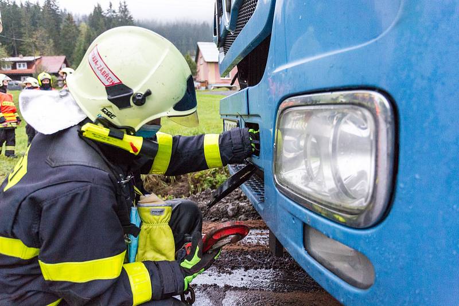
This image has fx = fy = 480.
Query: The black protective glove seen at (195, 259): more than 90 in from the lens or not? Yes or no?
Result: no
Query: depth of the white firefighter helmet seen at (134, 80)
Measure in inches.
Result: 42.5 in
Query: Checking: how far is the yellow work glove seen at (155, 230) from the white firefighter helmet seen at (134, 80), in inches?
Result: 16.6 in
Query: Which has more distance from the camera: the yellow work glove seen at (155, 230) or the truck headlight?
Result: the yellow work glove
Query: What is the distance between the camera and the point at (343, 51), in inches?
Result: 31.5 in
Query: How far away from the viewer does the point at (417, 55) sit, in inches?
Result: 28.2 in
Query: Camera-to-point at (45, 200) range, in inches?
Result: 38.2 in
